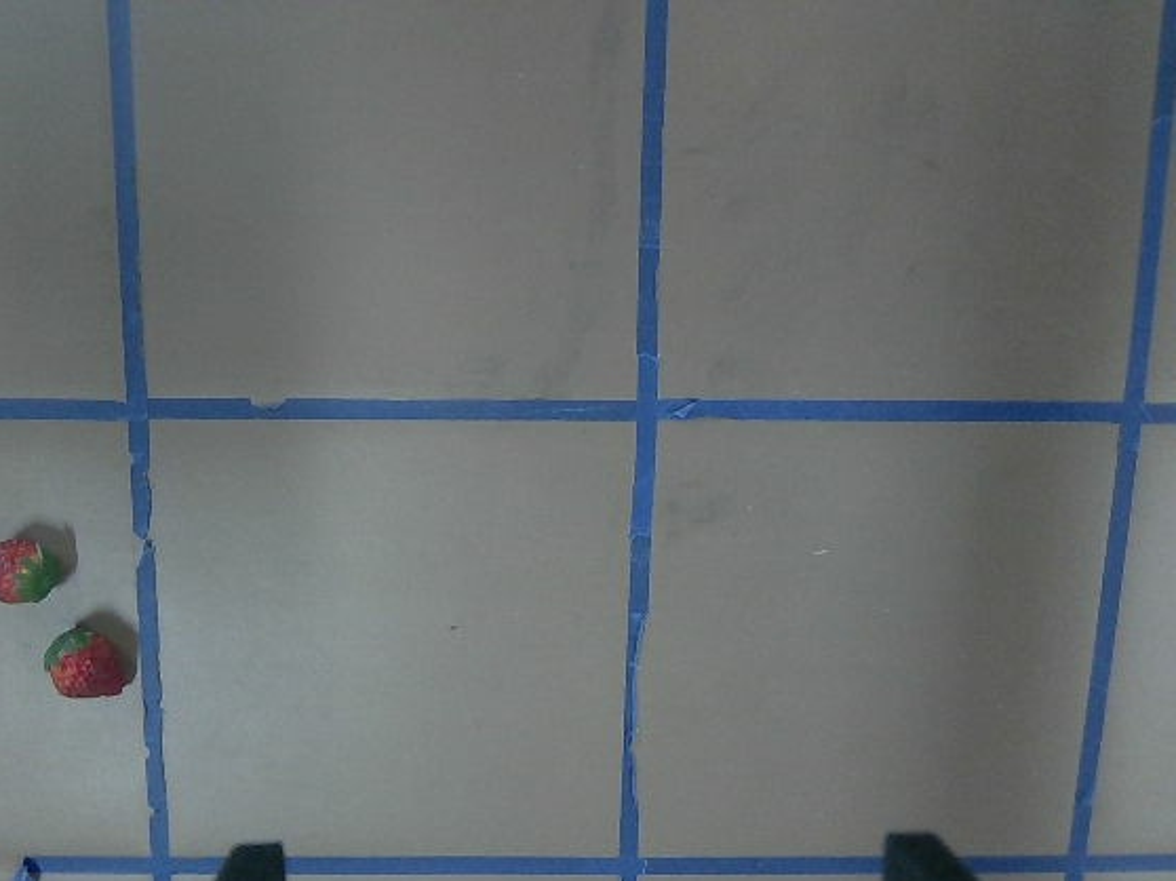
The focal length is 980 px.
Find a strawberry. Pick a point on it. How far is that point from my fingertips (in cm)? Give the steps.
Where the fingertips would meet: pixel (578, 862), depth ~ 16.0 cm
Strawberry: pixel (83, 662), depth ~ 46.1 cm
Forward = object depth - fingertip depth = 46.1 - 16.0 = 30.1 cm
Right of the fingertips ~ -21.1 cm
Down from the fingertips ~ 1.4 cm
Total distance = sqrt(forward**2 + right**2 + down**2) = sqrt(30.1**2 + (-21.1)**2 + 1.4**2) = 36.8 cm
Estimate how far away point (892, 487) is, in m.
0.479
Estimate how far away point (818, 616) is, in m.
0.490
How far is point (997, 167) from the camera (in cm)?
45.3
